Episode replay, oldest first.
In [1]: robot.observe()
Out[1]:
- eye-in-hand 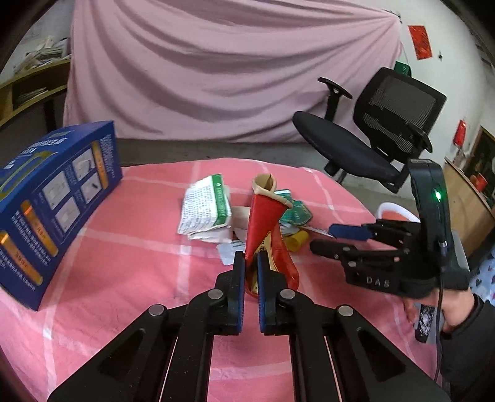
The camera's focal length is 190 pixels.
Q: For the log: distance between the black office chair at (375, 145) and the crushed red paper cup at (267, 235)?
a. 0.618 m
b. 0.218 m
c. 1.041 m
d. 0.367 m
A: c
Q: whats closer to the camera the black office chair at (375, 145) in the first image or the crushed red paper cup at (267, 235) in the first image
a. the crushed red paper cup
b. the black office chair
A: a
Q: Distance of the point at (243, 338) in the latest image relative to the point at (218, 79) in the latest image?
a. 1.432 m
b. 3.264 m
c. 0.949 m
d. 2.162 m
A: c
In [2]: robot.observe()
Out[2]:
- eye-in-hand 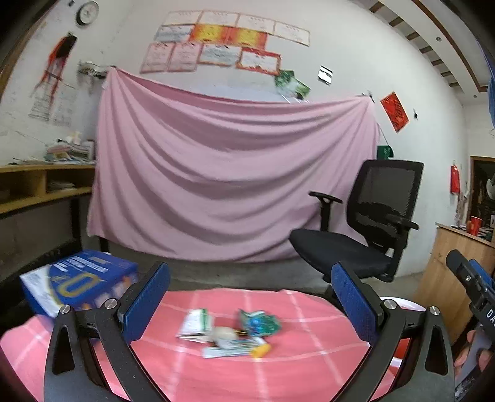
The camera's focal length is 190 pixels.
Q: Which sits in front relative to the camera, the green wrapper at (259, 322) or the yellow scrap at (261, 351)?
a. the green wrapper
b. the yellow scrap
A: b
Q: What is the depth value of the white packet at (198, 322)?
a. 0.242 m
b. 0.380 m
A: a
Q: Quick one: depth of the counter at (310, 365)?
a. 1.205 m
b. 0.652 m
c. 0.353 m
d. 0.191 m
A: d
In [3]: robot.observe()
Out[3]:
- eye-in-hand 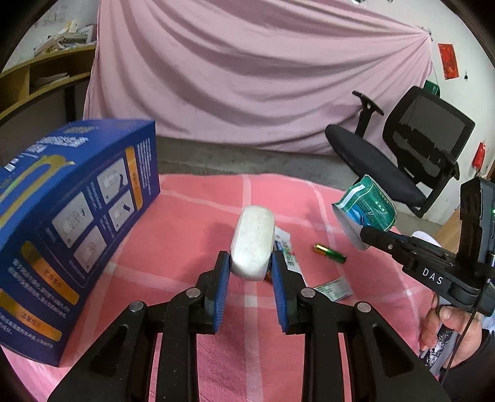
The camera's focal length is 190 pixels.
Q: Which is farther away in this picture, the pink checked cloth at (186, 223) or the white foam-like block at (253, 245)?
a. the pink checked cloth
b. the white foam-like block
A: a
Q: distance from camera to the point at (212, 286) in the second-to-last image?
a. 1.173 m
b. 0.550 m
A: a
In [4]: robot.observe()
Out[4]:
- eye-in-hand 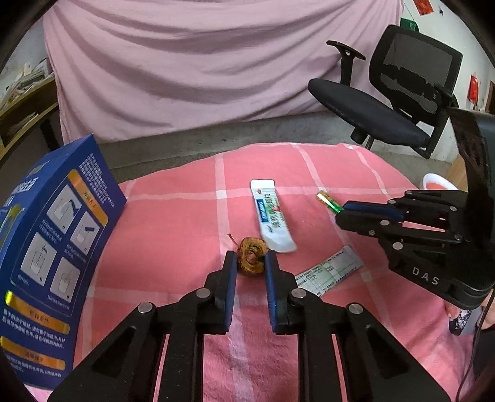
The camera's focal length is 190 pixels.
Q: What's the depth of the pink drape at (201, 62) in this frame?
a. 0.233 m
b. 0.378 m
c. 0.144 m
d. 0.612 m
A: d
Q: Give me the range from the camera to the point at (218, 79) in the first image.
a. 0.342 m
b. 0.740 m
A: b
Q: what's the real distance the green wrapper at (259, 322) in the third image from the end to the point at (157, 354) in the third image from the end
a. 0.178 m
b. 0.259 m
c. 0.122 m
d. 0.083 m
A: a
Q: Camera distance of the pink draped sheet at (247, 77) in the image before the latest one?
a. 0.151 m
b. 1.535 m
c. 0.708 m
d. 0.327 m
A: c
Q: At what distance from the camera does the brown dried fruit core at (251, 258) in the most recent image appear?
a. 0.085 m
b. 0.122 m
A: b
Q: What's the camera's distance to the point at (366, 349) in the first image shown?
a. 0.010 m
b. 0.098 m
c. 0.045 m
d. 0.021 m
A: c
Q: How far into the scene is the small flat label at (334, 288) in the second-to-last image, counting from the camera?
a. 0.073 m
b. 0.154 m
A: b
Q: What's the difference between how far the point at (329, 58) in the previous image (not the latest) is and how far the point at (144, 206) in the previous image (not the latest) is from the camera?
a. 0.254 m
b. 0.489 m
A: b
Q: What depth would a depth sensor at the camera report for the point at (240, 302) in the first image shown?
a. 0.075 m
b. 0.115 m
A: a
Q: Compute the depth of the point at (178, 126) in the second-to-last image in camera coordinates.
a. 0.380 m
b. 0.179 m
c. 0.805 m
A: c
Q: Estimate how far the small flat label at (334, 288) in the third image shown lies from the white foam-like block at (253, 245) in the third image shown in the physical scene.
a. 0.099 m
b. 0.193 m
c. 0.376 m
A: a
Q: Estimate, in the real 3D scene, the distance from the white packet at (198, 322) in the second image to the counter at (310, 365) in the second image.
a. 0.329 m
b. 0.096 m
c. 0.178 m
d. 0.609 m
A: c
